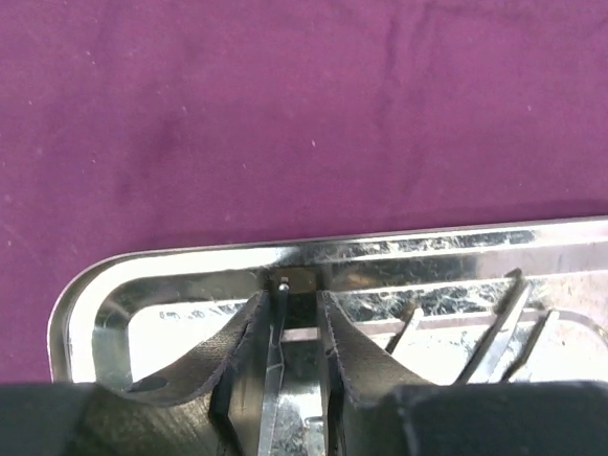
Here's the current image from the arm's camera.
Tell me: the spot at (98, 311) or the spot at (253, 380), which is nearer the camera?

The spot at (253, 380)

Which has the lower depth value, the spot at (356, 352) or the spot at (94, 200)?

The spot at (356, 352)

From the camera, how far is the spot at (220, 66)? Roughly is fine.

About 14 cm

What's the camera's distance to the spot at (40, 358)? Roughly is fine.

About 16 cm

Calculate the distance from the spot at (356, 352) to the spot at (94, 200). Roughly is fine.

About 11 cm

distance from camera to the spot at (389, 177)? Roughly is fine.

About 14 cm

